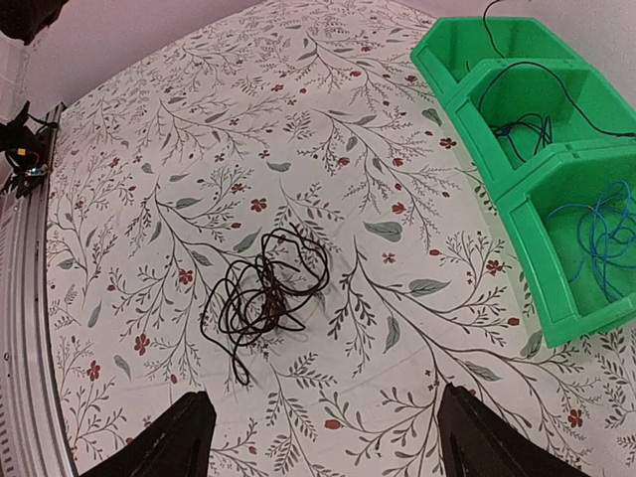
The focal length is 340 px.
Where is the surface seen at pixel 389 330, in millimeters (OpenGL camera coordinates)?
(50, -68, -237)

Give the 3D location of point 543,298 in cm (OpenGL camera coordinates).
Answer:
(15.2, -4.2, -19.3)

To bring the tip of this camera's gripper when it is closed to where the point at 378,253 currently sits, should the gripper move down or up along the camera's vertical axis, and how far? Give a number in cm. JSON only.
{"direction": "up", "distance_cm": 3.8}

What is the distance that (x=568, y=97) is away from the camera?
0.872 feet

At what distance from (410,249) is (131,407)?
10.61 inches

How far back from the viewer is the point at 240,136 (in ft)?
1.243

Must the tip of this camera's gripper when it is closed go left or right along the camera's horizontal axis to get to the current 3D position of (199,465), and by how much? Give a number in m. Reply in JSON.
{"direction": "left", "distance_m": 0.038}

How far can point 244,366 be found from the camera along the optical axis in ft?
0.782

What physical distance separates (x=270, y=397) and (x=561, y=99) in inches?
15.95

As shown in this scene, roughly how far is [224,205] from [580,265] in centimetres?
32.7

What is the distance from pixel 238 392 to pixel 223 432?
0.112 feet

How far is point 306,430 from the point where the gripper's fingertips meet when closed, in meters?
0.140

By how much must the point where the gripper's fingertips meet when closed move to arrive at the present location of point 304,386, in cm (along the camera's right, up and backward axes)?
(-1.2, -5.4, -13.1)

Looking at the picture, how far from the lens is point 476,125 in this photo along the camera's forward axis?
10.77 inches

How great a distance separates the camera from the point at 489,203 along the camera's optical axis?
27.8cm

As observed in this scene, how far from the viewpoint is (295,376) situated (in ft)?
0.753

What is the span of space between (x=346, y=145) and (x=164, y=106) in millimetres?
307

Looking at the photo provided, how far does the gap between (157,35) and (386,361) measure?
81.1 centimetres

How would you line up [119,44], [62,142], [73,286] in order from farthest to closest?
[119,44] → [62,142] → [73,286]

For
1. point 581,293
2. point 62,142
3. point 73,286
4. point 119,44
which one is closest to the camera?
point 581,293

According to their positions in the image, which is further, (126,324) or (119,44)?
(119,44)

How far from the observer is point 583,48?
1.018 feet

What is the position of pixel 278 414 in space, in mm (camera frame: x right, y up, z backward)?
(-29, -126, -216)

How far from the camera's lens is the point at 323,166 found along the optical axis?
331 millimetres

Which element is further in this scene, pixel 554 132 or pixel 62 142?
pixel 62 142

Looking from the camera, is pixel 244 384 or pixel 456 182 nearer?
pixel 244 384

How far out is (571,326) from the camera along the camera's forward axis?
0.170m
